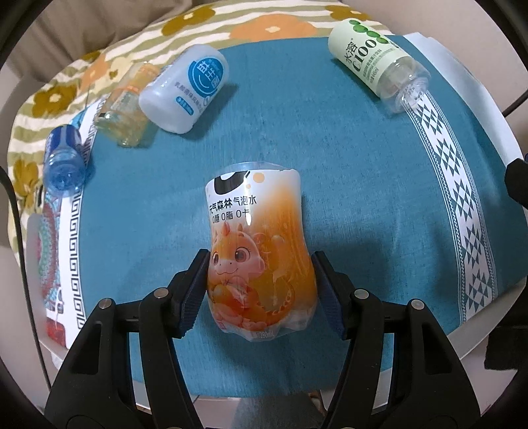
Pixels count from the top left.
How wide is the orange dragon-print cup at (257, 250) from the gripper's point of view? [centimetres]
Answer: 4.6 centimeters
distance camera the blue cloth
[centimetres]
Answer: 14.6 centimeters
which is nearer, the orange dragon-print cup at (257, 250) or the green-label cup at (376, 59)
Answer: the orange dragon-print cup
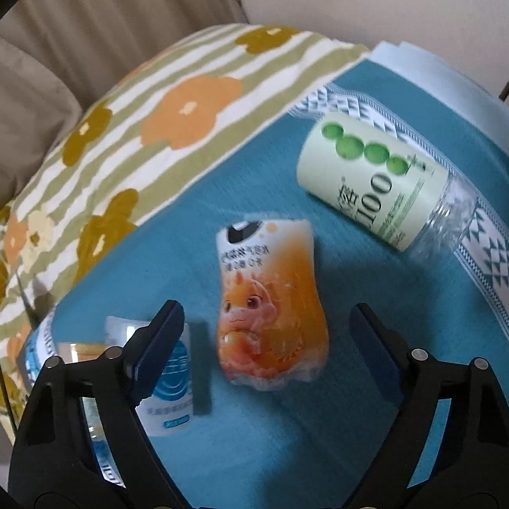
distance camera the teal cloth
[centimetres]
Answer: 12.2 centimeters
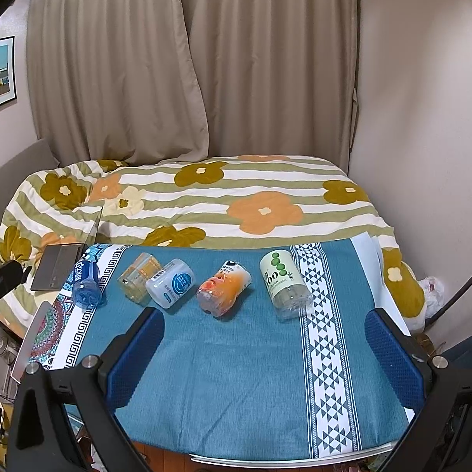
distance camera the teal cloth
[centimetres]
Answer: 32.1 centimeters
